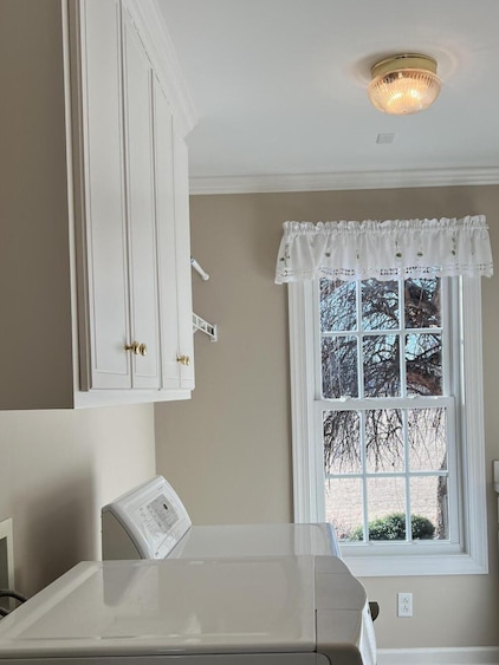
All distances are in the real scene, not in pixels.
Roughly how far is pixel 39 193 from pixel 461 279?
2.52m

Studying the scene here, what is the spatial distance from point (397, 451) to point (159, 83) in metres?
2.09

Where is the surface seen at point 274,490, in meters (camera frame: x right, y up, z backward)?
(0.12, -0.76, -3.26)

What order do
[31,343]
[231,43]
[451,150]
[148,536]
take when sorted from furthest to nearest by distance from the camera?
[451,150], [231,43], [148,536], [31,343]

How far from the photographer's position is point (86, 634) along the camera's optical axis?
1.03m

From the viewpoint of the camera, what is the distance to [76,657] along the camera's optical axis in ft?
3.22

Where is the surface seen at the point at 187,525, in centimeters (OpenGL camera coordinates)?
(-19, -60, -212)

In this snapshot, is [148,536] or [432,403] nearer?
[148,536]

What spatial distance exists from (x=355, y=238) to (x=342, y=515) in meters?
1.33

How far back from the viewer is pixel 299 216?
3362 millimetres

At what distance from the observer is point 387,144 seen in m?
2.98

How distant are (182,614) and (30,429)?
2.52ft

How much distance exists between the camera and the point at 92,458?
2244mm

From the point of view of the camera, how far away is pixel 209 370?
3328 millimetres

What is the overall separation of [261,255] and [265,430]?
83cm

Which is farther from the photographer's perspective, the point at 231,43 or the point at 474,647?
the point at 474,647

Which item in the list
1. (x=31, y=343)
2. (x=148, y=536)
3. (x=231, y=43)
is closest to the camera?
(x=31, y=343)

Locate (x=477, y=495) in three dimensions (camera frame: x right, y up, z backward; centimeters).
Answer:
(108, -77, -319)

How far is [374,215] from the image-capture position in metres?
3.34

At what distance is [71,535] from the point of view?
6.43ft

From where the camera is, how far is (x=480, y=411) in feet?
10.6

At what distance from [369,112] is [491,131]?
1.92 ft

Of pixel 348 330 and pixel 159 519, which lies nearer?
pixel 159 519
